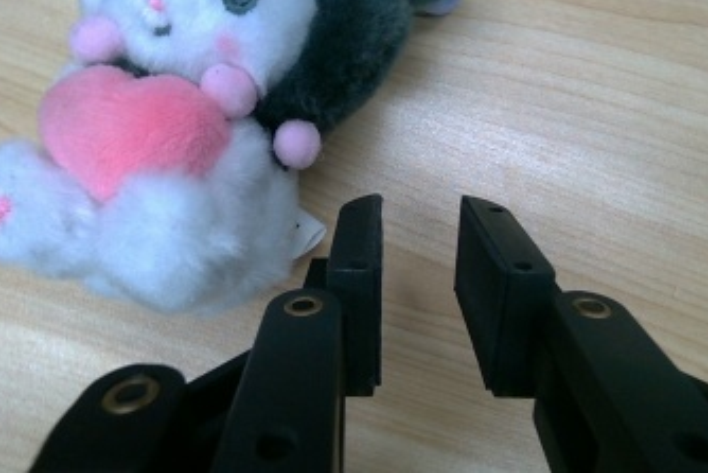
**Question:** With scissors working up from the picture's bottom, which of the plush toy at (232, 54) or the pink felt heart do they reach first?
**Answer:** The pink felt heart.

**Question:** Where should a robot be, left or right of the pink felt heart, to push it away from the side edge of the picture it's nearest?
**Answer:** Left.

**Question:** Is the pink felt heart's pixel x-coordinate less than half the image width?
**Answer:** Yes.

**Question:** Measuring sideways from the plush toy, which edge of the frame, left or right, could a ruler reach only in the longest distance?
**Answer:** Right.

